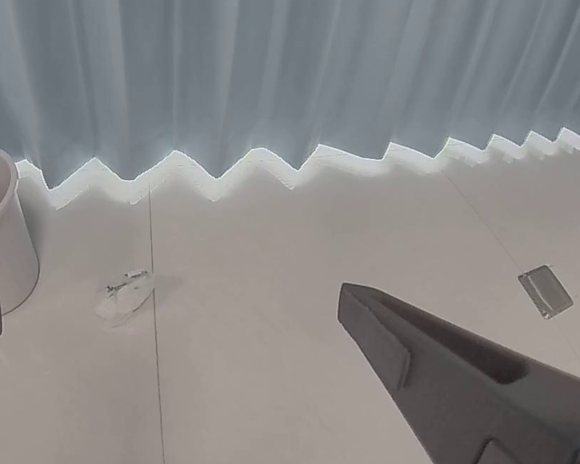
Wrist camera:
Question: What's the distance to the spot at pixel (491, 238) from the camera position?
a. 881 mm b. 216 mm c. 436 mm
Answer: a

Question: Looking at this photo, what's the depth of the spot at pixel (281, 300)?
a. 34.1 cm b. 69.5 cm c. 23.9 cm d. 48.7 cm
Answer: b

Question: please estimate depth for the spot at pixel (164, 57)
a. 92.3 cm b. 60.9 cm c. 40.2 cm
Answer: b

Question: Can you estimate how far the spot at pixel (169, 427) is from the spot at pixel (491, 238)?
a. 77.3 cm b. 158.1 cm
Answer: a

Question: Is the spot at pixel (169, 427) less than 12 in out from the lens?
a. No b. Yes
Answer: a

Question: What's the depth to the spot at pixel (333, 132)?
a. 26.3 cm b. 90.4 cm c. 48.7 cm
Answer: b

